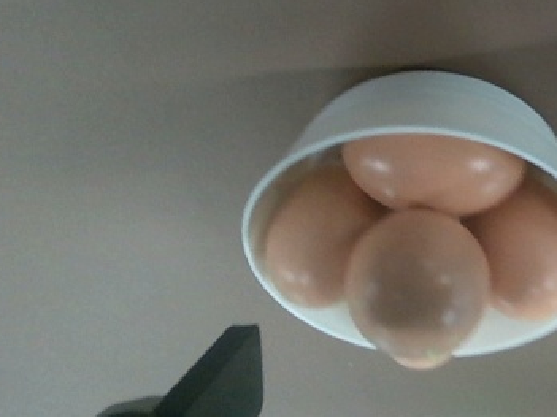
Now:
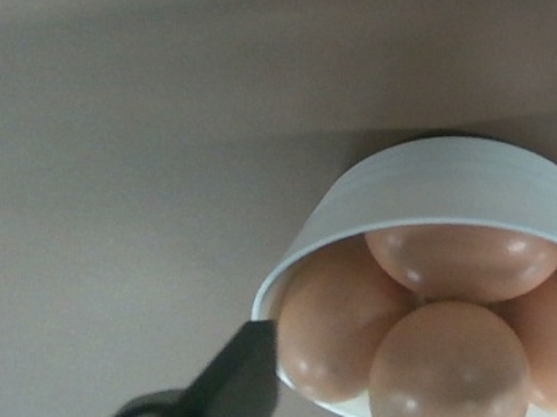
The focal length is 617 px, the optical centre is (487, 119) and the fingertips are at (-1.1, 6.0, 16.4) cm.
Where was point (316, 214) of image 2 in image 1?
[300, 138]
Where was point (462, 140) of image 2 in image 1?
[436, 73]
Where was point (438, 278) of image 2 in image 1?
[408, 190]
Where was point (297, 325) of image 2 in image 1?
[283, 240]
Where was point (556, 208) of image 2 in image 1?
[516, 129]
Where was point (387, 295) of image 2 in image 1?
[362, 210]
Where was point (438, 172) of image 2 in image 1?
[411, 96]
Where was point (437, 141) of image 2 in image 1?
[412, 74]
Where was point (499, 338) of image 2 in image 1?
[460, 240]
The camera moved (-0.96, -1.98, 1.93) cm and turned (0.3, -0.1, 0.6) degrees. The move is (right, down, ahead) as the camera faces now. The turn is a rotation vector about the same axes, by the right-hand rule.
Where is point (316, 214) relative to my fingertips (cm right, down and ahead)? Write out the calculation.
Match in image 1: (300, 138)
Lens distortion: small
Corrected for the turn = (300, 138) rotated by (-0.3, 0.1, -0.6) degrees = (301, 143)
Disparity in y = 143 − 214 = -71 px
Pixels from centre = 143 − 119 = 24 px
Depth = (focal length × move down − pixels from centre × move ahead) ÷ disparity = (617 × (-1.98) − 24 × 1.93) ÷ (-71) = (-1221.66 − 46.32) ÷ (-71) = -1267.98 ÷ (-71) = 17.9 cm
Right of the camera = (x − centre x) × depth ÷ focal length = (316 − 487) × 17.9 ÷ 617 = -5.0 cm
Down from the camera = (y − centre y) × depth ÷ focal length = (214 − 119) × 17.9 ÷ 617 = 2.8 cm
From the fingertips = (right, down, depth) − fingertips = (-5.0, 2.8, 17.9) − (-1.1, 6.0, 16.4) = (-3.9, -3.2, 1.5) cm
Between the fingers? no
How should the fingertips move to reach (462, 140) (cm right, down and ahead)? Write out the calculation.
Match in image 1: (436, 73)
Lens distortion: small
Corrected for the turn = (436, 73) rotated by (-0.3, 0.1, -0.6) degrees = (437, 77)
Disparity in y = 77 − 140 = -63 px
Pixels from centre = 77 − 119 = -42 px
Depth = (focal length × move down − pixels from centre × move ahead) ÷ disparity = (617 × (-1.98) − (-42) × 1.93) ÷ (-63) = (-1221.66 − (-81.06)) ÷ (-63) = -1140.6 ÷ (-63) = 18.1 cm
Right of the camera = (x − centre x) × depth ÷ focal length = (462 − 487) × 18.1 ÷ 617 = -0.7 cm
Down from the camera = (y − centre y) × depth ÷ focal length = (140 − 119) × 18.1 ÷ 617 = 0.6 cm
From the fingertips = (right, down, depth) − fingertips = (-0.7, 0.6, 18.1) − (-1.1, 6.0, 16.4) = (0.4, -5.4, 1.7) cm
Between the fingers? no
